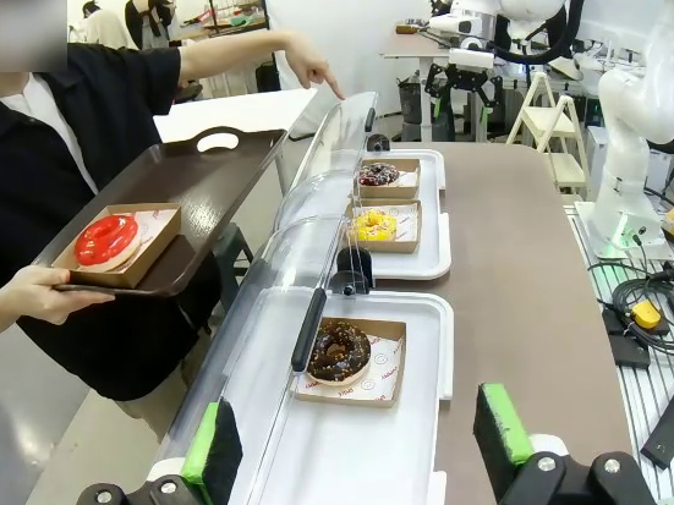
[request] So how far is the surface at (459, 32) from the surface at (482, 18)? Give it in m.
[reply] approx. 0.063 meters
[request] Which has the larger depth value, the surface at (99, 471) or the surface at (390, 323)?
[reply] the surface at (99, 471)
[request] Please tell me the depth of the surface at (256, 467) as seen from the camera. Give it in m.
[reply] approx. 0.466 meters
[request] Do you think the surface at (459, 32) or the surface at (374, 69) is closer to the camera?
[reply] the surface at (459, 32)
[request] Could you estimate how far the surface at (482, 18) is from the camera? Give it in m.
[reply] approx. 0.688 meters
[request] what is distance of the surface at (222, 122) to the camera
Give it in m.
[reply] approx. 1.471 meters
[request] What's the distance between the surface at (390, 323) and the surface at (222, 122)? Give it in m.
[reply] approx. 1.131 meters
